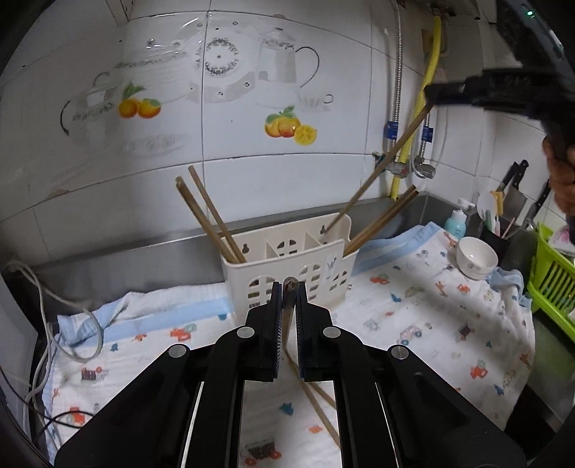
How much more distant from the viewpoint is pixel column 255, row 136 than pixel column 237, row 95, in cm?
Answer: Approximately 4.5 centimeters
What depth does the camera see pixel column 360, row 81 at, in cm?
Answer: Approximately 35.3 centimeters
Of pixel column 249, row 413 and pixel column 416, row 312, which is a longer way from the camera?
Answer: Pixel column 416, row 312
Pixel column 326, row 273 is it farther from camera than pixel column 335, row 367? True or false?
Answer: True
